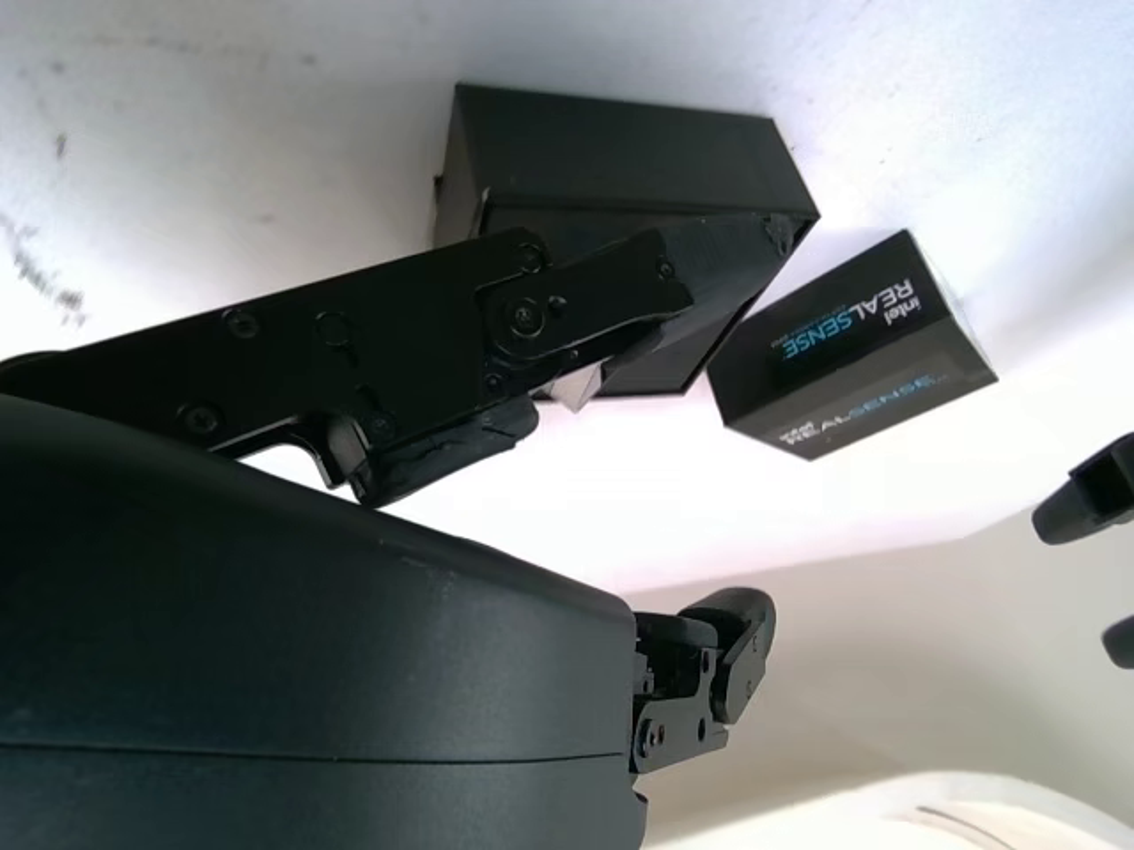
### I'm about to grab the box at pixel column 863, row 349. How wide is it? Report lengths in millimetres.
90 millimetres.

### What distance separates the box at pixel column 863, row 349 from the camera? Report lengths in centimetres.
25.3 centimetres.

